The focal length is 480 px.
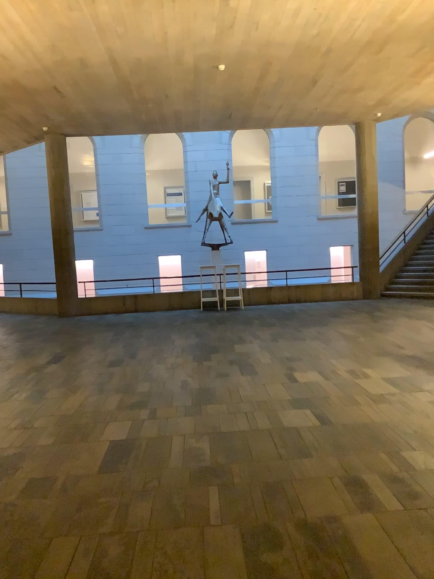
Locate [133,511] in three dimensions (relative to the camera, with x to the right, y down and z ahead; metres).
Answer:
(-0.49, 1.36, 2.87)

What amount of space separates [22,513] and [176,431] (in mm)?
1451

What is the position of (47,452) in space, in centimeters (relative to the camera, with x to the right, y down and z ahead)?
(-132, 133, 377)

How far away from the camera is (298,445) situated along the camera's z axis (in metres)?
3.69

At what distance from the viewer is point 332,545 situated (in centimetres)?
246

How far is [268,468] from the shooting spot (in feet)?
10.9

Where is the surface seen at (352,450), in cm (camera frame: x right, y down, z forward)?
(101, 124, 357)

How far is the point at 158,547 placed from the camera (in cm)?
252

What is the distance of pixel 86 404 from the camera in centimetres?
488

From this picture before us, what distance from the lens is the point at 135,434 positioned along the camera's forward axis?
4.05 metres

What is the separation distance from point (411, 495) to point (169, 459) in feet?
5.43

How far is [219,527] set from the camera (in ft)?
8.77

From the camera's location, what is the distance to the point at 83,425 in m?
4.31

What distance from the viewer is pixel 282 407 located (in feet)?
15.0
